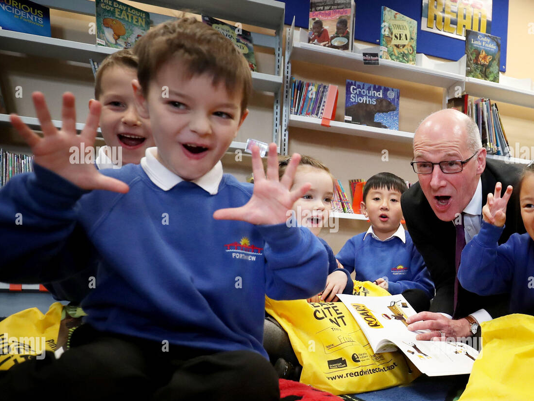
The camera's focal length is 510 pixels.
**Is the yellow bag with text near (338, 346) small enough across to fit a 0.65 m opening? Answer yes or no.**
Yes

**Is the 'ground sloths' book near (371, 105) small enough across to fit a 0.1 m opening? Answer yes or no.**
No

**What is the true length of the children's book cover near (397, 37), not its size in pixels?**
0.25 m

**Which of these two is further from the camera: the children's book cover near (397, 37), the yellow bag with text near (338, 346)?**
The children's book cover

